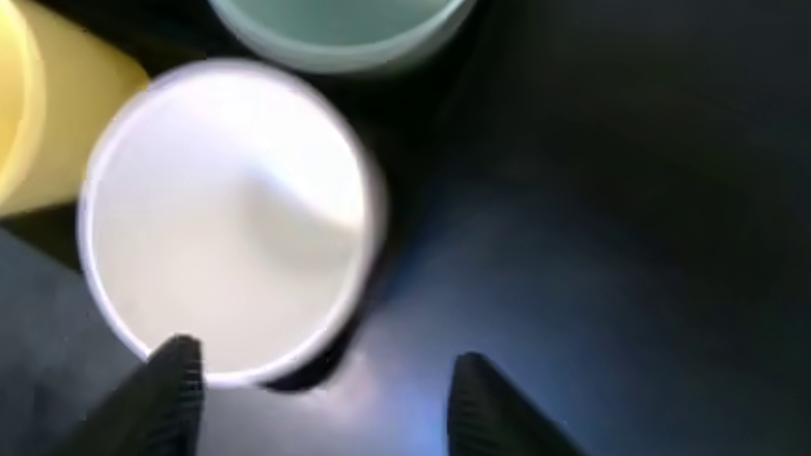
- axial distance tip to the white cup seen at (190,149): 6.9 cm
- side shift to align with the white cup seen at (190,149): 3.5 cm to the left
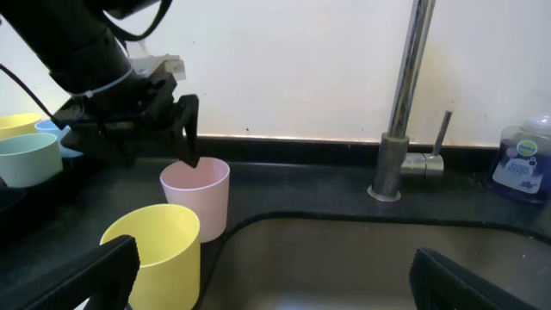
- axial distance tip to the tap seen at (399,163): 28.3 cm
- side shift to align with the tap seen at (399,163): 17.2 cm to the right
